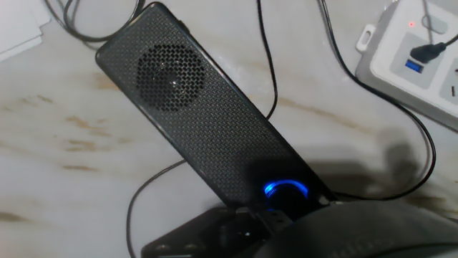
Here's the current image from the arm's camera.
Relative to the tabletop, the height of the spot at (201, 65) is 4.8 cm.
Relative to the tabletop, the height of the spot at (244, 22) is 0.0 cm.
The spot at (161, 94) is 4.8 cm above the tabletop.
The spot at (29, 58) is 0.0 cm above the tabletop.
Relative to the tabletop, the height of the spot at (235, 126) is 4.7 cm.
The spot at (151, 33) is 5.0 cm above the tabletop.
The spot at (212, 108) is 4.8 cm above the tabletop.
